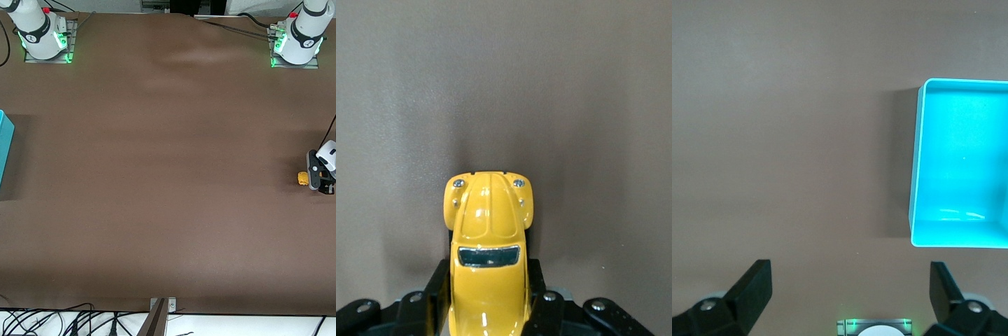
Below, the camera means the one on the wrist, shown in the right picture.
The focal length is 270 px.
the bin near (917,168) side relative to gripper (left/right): Right
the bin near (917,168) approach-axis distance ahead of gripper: 348 mm
